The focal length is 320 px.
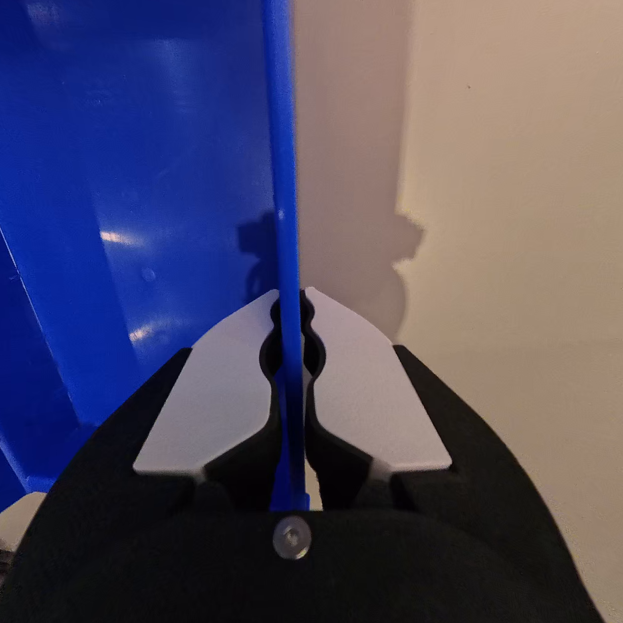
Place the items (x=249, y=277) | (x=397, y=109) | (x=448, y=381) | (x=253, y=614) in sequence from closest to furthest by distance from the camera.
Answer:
1. (x=253, y=614)
2. (x=397, y=109)
3. (x=249, y=277)
4. (x=448, y=381)

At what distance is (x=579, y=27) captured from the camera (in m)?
0.131

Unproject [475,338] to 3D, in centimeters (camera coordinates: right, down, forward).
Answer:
(9.3, 1.6, 18.9)

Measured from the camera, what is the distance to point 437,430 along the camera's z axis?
7.3cm

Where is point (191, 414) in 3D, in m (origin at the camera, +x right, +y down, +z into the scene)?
(-0.029, 0.024, 0.074)

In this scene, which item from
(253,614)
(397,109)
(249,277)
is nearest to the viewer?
(253,614)

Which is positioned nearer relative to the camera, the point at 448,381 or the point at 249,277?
the point at 249,277

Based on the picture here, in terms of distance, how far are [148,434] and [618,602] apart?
0.420m

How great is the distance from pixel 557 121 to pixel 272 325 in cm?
15.1

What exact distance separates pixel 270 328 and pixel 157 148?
0.394 feet

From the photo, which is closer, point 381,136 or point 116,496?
point 116,496

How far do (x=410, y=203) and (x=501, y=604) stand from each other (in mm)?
152

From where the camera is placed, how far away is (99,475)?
0.199 ft

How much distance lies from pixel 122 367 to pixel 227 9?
0.692 ft

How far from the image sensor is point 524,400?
203 mm

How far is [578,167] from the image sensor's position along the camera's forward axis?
151 millimetres

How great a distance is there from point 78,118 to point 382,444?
199 mm

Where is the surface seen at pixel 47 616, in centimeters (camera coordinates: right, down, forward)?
(-3.5, 4.0, 4.0)

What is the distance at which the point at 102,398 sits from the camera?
23.3cm

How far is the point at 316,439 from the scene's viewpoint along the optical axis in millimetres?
71

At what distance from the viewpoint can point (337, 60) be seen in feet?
0.464

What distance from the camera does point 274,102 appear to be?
73 millimetres

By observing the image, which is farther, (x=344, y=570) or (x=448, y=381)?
(x=448, y=381)
